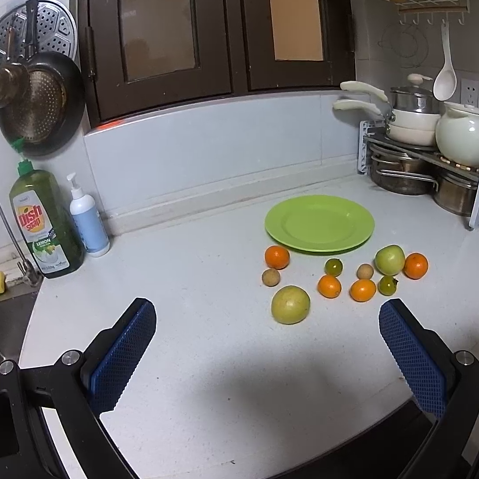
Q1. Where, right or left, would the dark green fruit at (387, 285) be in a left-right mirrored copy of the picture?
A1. Left

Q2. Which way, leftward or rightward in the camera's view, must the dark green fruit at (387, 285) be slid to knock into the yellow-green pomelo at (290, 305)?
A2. Leftward

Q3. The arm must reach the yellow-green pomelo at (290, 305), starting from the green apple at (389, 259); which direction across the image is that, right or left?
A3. Left

